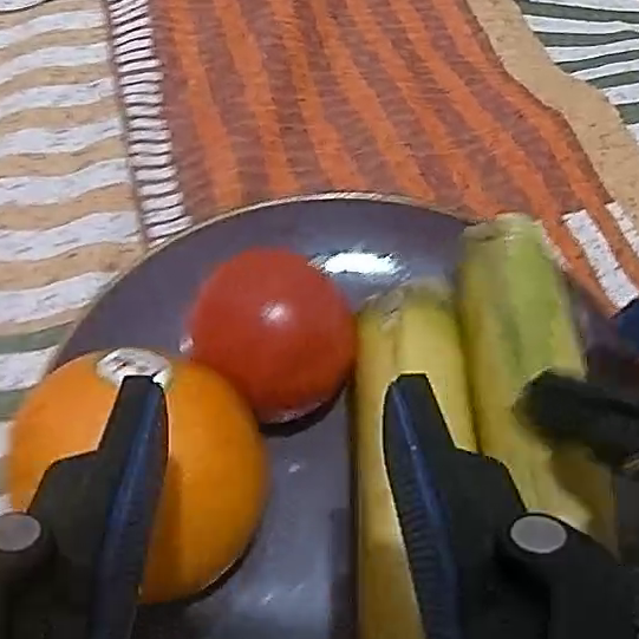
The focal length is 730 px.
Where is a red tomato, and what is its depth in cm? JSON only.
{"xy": [274, 326], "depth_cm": 19.4}
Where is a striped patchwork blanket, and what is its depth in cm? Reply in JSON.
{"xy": [5, 23], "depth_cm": 32.3}
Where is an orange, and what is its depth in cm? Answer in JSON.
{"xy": [208, 502], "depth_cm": 15.9}
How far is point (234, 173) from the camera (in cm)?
27.4
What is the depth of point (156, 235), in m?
0.260
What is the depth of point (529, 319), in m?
0.197
